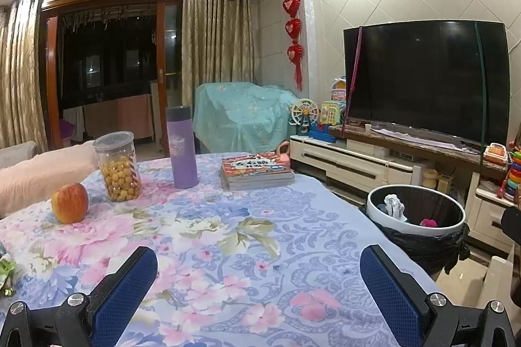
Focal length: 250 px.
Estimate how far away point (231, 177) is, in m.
0.562
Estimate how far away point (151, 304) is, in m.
0.242
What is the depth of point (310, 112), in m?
2.082
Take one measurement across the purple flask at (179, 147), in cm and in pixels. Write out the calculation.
Real span ≈ 6.0 cm
Edges: (169, 148), (194, 146)
Apparent span = √((194 − 169)² + (148 − 146)²) = 25 px
